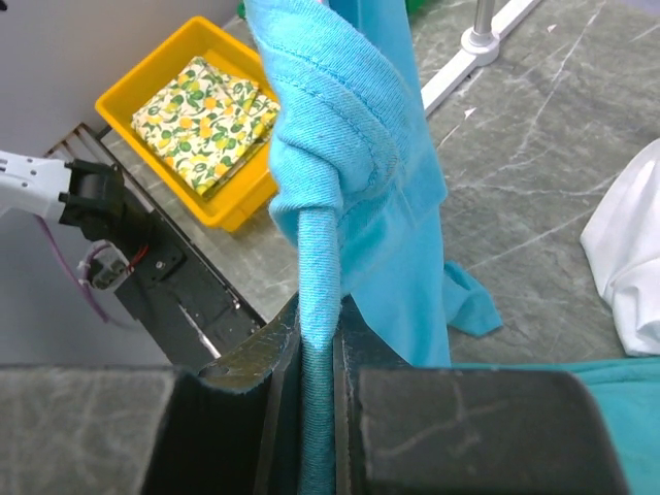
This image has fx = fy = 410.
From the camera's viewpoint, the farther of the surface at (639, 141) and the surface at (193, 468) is the surface at (639, 141).
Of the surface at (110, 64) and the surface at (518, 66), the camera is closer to the surface at (518, 66).
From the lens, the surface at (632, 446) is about 37.2 centimetres away.
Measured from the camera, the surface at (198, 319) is 55.8 centimetres away.
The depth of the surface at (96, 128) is 76.9 centimetres.
